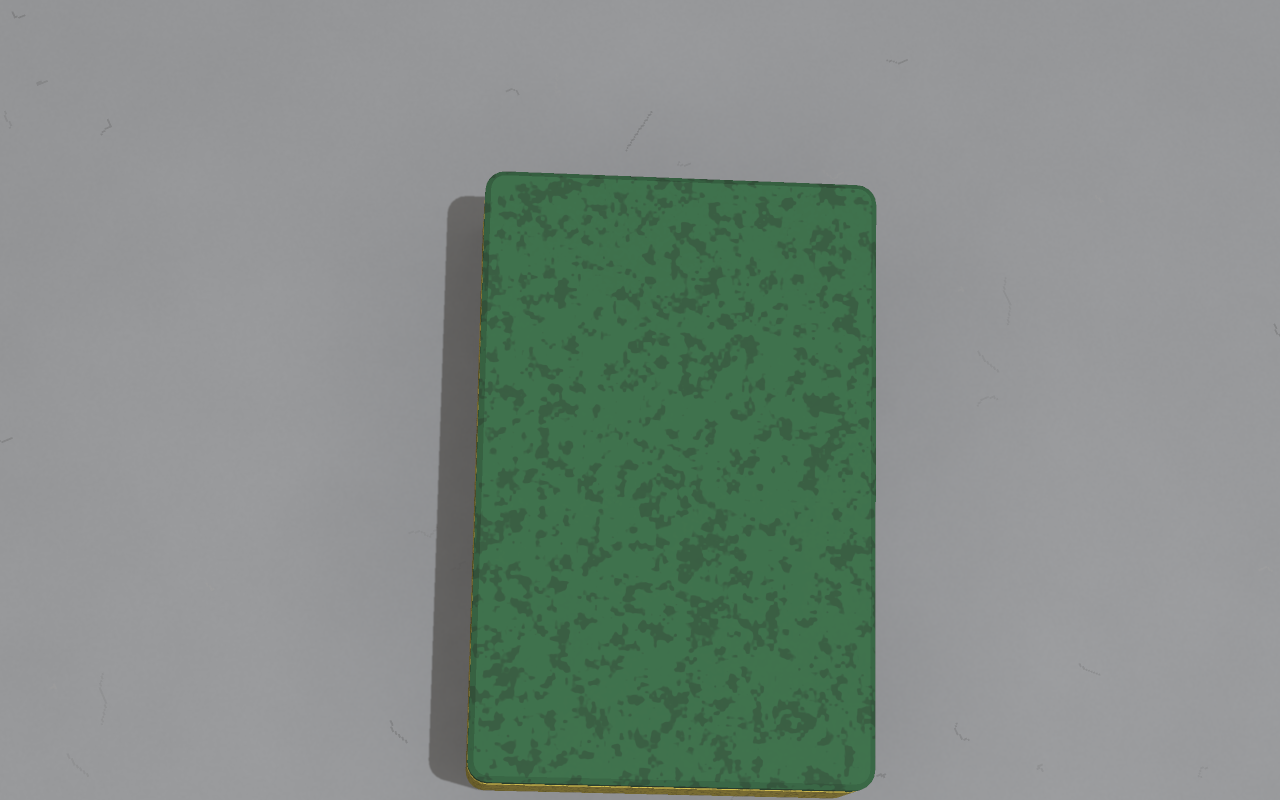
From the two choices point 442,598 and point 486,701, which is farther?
point 442,598

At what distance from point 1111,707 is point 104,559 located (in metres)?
0.186

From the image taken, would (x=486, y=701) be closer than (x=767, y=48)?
Yes

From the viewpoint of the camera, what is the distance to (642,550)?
0.463 m

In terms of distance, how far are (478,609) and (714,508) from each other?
0.044m

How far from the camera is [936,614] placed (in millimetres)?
496

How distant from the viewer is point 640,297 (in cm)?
47.2

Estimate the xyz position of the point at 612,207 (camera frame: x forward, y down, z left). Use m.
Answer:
(0.474, -0.034, 0.005)

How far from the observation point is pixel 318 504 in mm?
491

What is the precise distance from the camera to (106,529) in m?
0.487

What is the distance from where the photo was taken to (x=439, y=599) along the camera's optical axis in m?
0.489

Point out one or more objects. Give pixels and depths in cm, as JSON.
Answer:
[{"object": "sponge", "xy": [674, 488], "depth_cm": 46.5}]

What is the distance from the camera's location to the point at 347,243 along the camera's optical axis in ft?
1.643

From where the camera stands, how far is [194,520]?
0.489m

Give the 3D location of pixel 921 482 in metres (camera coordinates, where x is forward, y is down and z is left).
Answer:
(0.500, 0.015, -0.053)

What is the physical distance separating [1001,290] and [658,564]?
0.094 m
